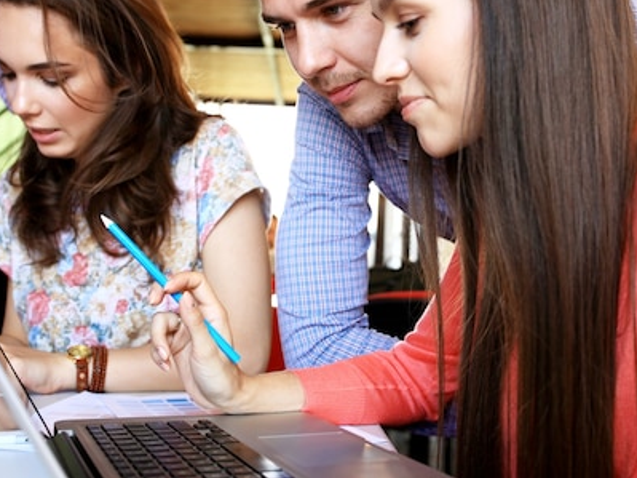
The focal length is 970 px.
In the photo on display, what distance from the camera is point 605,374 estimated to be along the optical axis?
2.63ft

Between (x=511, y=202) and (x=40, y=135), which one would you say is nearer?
(x=511, y=202)

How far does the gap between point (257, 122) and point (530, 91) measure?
9.10m

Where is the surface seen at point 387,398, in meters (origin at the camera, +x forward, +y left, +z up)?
(1.05, -0.07, -0.17)

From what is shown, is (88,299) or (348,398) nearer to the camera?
(348,398)

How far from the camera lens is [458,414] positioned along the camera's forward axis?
0.96 m

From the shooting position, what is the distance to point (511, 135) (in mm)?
841

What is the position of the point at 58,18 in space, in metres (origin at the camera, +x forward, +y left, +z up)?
(1.57, 0.42, 0.36)

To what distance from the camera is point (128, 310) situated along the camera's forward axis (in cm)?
157

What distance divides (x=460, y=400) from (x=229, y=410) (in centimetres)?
23

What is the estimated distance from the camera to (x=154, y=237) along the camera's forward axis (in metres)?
1.57

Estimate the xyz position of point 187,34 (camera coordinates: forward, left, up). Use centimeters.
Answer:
(731, 99, 154)

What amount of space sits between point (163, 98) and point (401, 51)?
0.79m

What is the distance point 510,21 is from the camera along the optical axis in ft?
2.77

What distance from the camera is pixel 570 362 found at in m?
0.79

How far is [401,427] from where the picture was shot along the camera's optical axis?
3.65ft

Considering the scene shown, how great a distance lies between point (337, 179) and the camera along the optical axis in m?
1.56

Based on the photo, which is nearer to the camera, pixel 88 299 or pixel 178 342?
pixel 178 342

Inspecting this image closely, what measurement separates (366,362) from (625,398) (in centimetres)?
33

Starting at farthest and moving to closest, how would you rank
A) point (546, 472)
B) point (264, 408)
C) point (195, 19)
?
point (195, 19), point (264, 408), point (546, 472)

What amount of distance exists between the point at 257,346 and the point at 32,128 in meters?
0.51

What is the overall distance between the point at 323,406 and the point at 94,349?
0.40 metres

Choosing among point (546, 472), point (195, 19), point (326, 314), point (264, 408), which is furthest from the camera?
point (195, 19)
